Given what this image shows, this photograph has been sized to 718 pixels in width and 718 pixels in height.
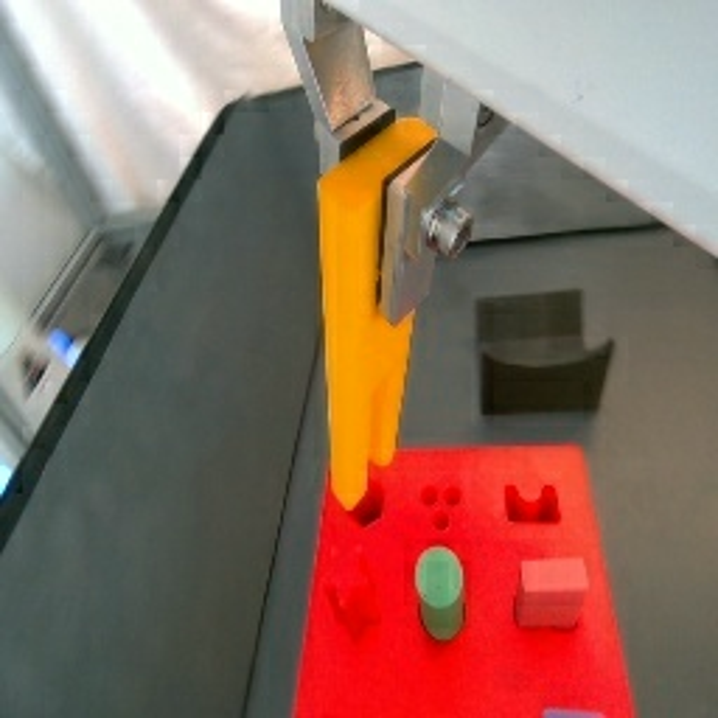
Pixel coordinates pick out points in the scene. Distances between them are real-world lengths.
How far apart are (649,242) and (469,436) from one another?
1.070ft

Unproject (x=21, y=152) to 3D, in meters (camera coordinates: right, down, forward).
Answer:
(-0.642, -0.306, 0.846)

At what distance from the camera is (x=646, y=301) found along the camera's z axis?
0.514 meters

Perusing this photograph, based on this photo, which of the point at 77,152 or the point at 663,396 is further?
the point at 77,152

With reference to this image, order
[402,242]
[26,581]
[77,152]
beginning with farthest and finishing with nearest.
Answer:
[77,152] → [26,581] → [402,242]

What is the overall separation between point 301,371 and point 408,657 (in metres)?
0.292

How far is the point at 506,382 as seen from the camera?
1.473ft

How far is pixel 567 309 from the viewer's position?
50.2 cm

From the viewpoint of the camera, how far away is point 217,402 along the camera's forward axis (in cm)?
46.1

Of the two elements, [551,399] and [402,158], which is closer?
[402,158]

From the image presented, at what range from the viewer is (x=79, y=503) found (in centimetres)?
35.0

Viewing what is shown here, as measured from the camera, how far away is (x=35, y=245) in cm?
87.8

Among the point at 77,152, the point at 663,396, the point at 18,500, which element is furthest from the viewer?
the point at 77,152

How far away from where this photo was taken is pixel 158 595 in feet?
1.190

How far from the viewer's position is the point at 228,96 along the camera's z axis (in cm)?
82.4

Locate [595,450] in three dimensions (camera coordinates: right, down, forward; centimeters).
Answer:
(24.3, 6.5, 43.2)

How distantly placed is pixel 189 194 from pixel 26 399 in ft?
0.837

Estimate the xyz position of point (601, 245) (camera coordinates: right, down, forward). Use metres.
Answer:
(0.333, -0.116, 0.579)

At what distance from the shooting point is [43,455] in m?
0.364

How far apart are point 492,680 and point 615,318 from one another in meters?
0.360

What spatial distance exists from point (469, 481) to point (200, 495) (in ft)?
0.819

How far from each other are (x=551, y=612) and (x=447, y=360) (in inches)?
10.59

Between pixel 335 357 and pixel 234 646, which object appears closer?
pixel 335 357
